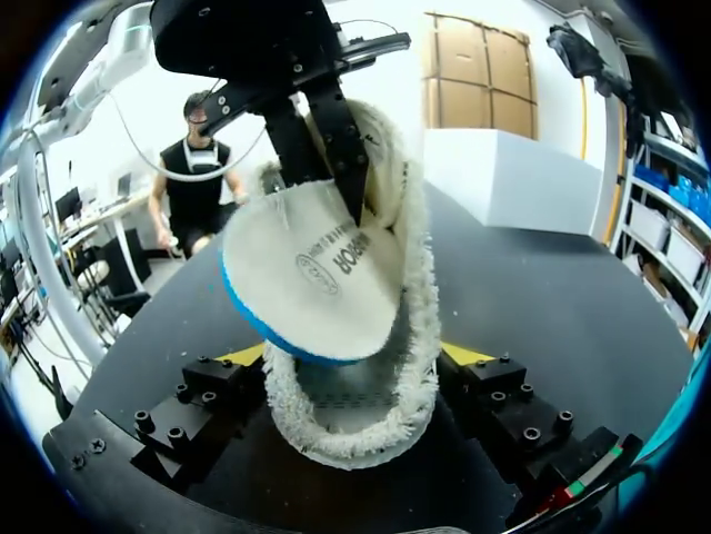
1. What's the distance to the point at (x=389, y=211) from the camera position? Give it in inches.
4.8
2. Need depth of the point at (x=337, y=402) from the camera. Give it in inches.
3.5
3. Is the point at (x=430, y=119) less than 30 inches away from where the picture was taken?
no
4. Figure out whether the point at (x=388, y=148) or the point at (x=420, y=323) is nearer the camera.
point at (x=420, y=323)
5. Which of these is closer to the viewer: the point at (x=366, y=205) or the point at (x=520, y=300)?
point at (x=366, y=205)
